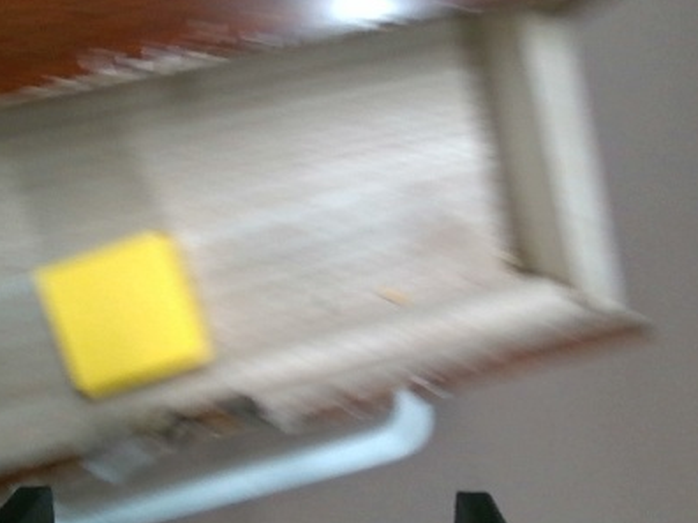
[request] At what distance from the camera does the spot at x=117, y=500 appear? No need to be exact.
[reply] About 27 cm.
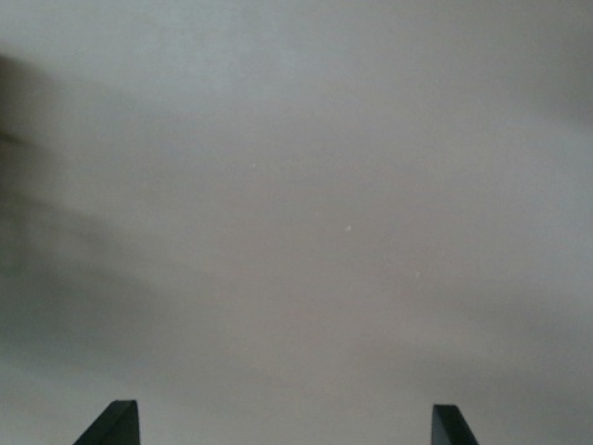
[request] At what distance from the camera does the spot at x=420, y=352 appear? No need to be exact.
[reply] About 58 cm.
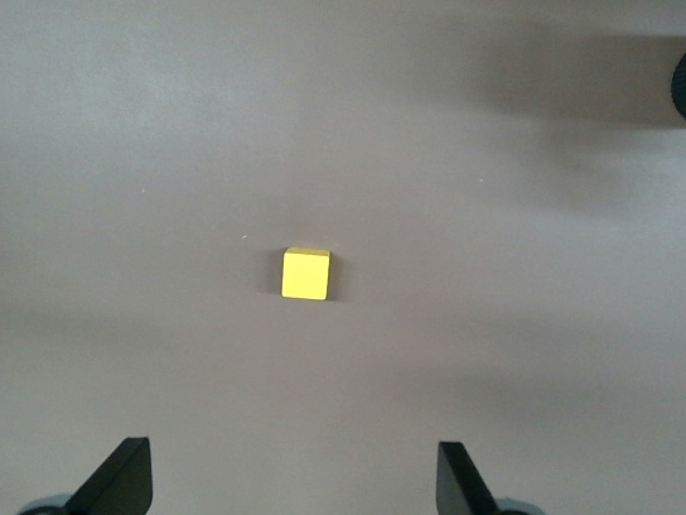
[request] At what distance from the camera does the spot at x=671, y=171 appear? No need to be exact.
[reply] About 57 cm.
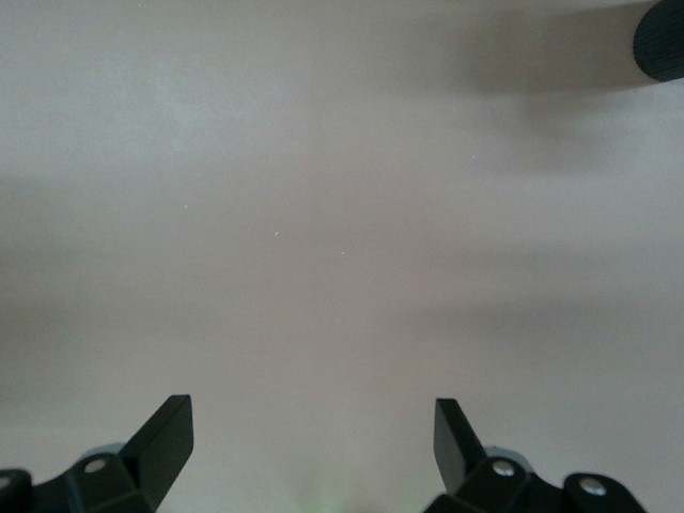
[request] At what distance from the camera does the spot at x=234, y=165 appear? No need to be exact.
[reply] About 55 cm.
